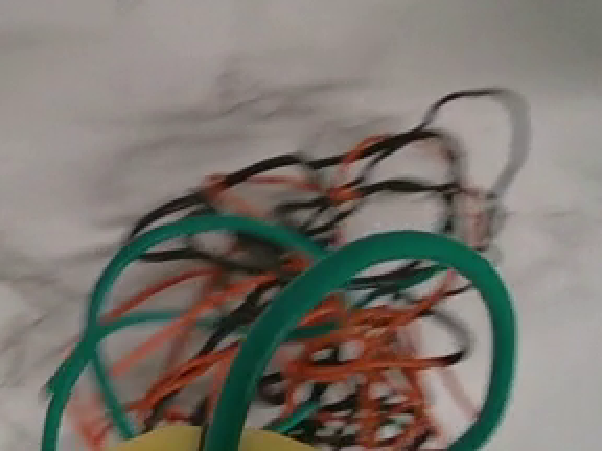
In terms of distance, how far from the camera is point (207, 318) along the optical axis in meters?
0.230

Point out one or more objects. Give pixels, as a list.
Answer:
- green cable (394, 245)

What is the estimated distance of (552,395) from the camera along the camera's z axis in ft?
1.038

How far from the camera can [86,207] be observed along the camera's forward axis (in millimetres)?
209

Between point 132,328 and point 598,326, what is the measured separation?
0.643ft

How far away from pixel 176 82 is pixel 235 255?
0.169 feet

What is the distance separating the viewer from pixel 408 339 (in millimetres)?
273

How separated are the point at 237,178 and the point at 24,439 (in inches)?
3.62

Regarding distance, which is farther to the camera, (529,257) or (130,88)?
(529,257)

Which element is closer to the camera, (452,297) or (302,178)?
(302,178)

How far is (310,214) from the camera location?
0.249 metres

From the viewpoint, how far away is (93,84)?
0.209 meters

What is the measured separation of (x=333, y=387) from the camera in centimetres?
22.3

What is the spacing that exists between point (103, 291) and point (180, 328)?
0.084 ft

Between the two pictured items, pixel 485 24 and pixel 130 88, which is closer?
pixel 130 88

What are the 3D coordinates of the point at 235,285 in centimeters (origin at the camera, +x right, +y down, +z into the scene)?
(-1.9, 1.7, 23.4)

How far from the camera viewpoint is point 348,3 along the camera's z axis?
25.5cm

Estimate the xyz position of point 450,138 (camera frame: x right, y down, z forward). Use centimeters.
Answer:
(4.9, -2.9, 28.1)
